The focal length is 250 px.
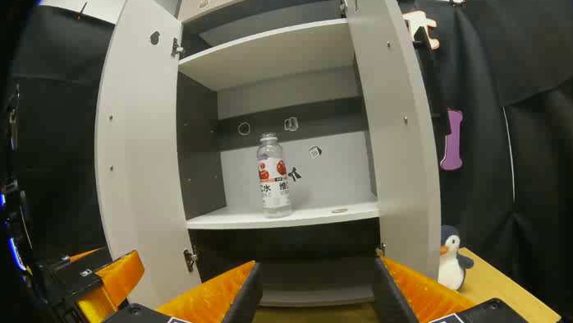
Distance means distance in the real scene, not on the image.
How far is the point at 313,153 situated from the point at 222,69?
40.9 cm

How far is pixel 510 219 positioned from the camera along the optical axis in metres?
0.756

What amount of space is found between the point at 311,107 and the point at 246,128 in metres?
0.235

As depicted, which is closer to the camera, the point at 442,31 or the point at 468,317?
the point at 468,317

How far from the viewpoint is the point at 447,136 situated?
0.869 metres

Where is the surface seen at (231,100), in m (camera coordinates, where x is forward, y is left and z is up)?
(0.858, 0.202, 0.249)

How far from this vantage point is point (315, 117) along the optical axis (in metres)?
0.782

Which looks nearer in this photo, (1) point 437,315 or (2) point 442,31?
(1) point 437,315

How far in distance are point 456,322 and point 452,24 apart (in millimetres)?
1411

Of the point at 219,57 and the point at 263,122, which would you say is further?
the point at 263,122

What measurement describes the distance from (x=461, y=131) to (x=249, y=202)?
3.023ft

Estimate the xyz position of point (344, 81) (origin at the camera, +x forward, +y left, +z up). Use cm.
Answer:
(75.4, -18.1, 29.6)

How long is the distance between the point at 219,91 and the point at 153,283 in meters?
0.736

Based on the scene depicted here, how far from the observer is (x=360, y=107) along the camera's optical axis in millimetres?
742

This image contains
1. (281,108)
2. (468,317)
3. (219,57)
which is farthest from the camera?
(281,108)

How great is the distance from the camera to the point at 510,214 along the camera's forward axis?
0.758m

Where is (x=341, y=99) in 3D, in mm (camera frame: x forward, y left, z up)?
(759, -170, 228)

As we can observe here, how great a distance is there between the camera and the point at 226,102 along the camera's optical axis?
862 millimetres

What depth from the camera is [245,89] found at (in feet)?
2.772

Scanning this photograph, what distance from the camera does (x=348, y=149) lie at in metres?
0.753

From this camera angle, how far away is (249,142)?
844mm

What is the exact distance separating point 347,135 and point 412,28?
76.7 cm

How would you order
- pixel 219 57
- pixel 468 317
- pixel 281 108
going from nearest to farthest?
pixel 468 317, pixel 219 57, pixel 281 108
